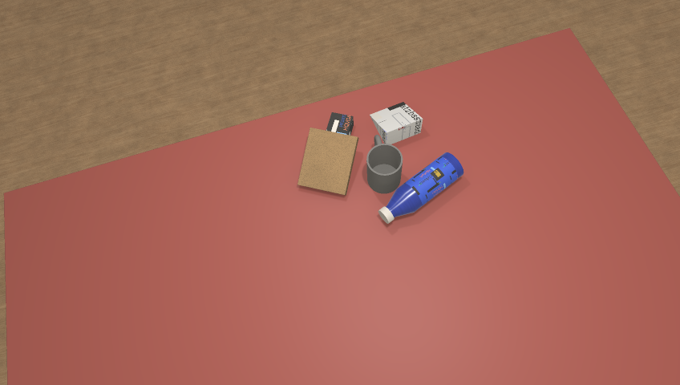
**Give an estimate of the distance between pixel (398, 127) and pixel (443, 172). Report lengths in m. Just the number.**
0.125

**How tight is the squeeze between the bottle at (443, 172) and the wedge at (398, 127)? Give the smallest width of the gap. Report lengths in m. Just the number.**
0.076

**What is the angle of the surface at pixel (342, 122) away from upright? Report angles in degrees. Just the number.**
90

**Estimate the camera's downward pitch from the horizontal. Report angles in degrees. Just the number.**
66

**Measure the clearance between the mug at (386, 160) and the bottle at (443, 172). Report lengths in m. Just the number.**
0.010

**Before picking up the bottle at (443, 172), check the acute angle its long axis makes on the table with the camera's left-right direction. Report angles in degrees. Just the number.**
37

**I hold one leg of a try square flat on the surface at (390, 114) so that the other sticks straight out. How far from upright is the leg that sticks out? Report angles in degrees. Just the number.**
33

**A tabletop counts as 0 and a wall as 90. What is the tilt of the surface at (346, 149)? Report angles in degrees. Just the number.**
22

